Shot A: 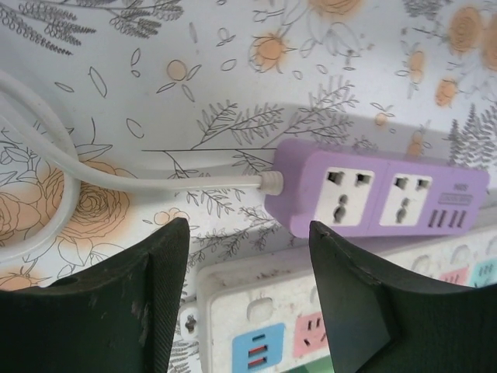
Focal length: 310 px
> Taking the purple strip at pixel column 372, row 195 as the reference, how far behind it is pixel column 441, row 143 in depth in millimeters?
~52 millimetres
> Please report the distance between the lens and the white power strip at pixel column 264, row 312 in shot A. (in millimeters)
~172 millimetres
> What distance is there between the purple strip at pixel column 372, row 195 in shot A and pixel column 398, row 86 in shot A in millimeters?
~77 millimetres
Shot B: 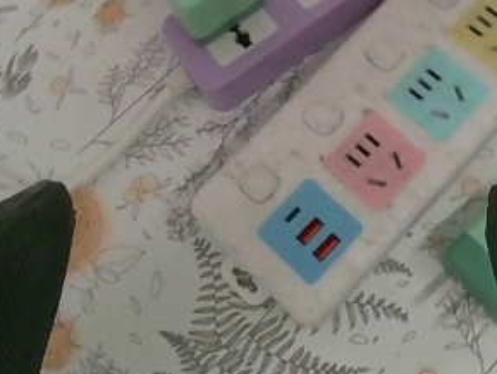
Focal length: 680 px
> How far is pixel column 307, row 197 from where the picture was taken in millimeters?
~299 millimetres
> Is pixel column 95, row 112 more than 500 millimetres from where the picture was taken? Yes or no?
no
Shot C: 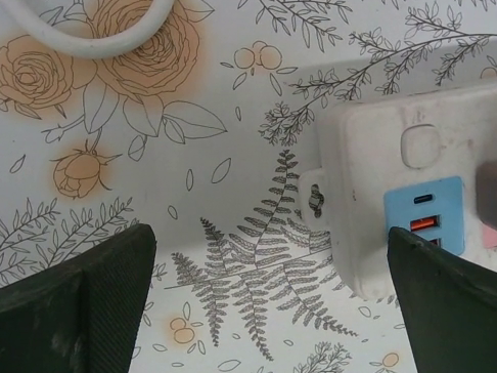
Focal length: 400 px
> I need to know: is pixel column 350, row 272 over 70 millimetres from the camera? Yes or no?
yes
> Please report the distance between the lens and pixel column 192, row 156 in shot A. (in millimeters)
~160 millimetres
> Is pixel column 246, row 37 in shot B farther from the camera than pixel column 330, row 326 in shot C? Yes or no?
yes
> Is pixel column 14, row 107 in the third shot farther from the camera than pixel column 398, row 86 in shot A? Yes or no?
no
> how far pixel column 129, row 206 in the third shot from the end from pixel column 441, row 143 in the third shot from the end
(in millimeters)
~223 millimetres
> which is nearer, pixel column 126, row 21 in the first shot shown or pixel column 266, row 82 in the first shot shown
pixel column 126, row 21 in the first shot shown
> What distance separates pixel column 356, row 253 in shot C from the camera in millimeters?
~152 millimetres
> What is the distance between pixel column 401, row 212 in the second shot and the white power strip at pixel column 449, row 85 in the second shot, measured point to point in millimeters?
~63 millimetres
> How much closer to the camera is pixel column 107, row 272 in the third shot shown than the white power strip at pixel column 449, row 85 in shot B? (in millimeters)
191 millimetres
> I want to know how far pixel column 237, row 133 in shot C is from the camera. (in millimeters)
~166 millimetres
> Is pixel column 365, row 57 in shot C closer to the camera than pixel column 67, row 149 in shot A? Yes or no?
no
